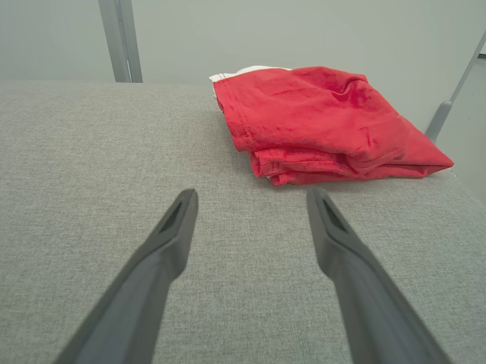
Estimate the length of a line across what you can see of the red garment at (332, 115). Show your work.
Physical span ≈ 11.6 cm
Endpoints: (330, 68), (336, 180)
Apparent span = √((336 − 330)² + (180 − 68)²) = 112 px
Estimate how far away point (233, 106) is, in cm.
25.8
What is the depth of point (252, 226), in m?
0.221
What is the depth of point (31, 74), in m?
0.718
